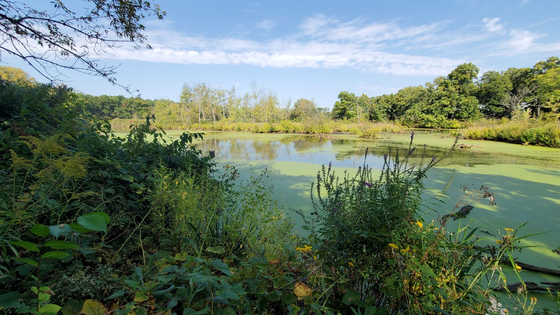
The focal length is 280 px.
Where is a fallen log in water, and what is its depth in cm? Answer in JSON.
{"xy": [457, 214], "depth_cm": 388.9}
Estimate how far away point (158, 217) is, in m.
3.162
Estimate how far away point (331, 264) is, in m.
2.722
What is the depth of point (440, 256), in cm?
272.6
